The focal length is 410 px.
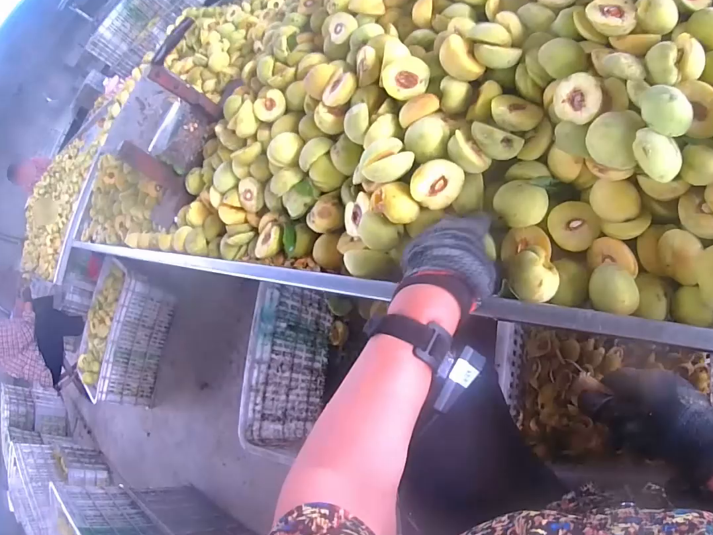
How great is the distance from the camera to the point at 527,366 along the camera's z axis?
58.7 cm

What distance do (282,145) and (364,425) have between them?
0.46 m

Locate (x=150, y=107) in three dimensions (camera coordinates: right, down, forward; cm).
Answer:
(-48.3, -35.6, 78.7)

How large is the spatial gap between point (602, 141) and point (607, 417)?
0.864 ft

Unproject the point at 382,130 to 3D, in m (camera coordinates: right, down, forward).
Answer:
(0.027, -0.173, 0.499)

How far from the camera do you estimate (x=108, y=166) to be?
1.17m

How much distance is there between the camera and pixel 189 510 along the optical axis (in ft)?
3.31

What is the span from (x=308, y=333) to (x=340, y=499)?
0.69 meters

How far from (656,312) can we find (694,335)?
0.190ft

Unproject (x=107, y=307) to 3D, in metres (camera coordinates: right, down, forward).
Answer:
(-1.007, 0.125, 1.396)

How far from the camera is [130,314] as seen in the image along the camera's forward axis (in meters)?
1.34

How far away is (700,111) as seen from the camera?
26.5 cm

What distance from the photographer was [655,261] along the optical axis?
1.137 ft

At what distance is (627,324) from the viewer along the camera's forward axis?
32.0cm

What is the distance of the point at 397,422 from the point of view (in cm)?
31.8

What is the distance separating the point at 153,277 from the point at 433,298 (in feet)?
4.50

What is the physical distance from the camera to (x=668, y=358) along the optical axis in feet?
1.59

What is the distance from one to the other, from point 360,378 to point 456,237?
169 mm
